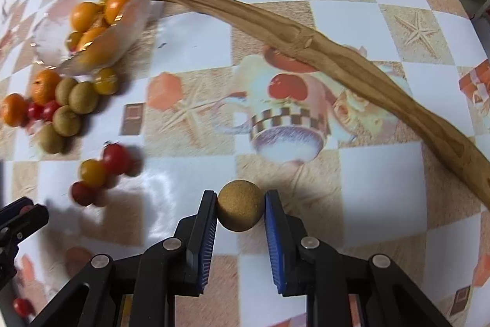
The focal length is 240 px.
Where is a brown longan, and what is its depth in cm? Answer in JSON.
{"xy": [239, 209], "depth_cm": 10.5}
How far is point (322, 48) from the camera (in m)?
0.151
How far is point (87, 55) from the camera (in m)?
0.141
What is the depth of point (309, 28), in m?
0.158
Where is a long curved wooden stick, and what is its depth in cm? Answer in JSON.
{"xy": [323, 58], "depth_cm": 14.9}
